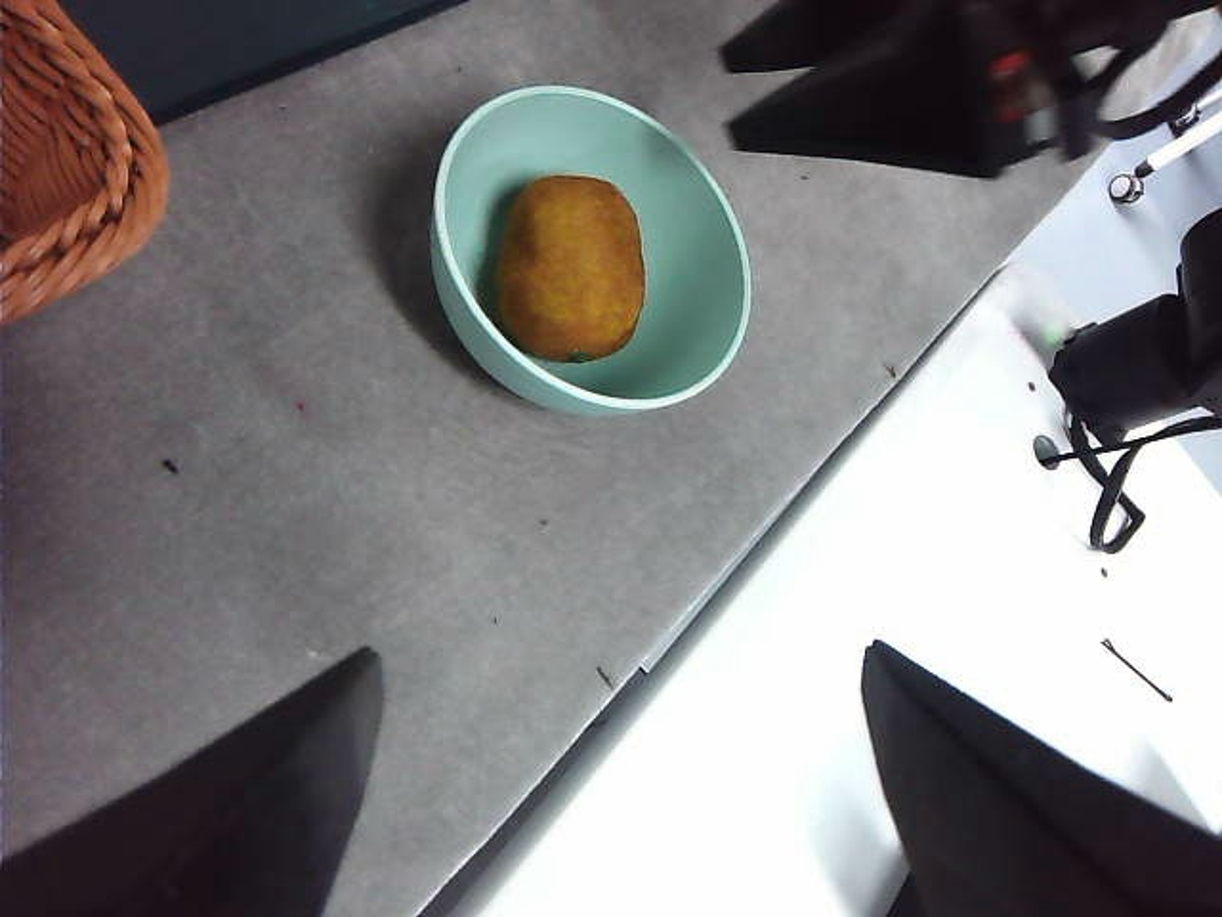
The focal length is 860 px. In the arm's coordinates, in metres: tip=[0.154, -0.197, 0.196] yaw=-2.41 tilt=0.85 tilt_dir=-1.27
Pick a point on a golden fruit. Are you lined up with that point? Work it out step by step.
Golden fruit: pixel (569, 264)
Going straight down, the gripper lands at: (387, 754)
Error right in the image ~ 0.037 m
Error up in the image ~ 0.159 m
Image right, in the arm's axes = (cos(yaw), sin(yaw)) = (cos(-2.41), sin(-2.41)) = (-0.744, -0.668)
Image up, in the arm's axes = (-sin(yaw), cos(yaw)) = (0.668, -0.744)
Move = error right * image right + error up * image up = 0.037 * (-0.744, -0.668) + 0.159 * (0.668, -0.744) = (0.079, -0.143) m
New position = tip + move = (0.154, -0.197) + (0.079, -0.143) = (0.233, -0.340) m
Distance to move = sqrt(0.079**2 + (-0.143)**2) = 0.163 m
Lined up (within 0.02 m)? 0.163 >= 0.02, so no
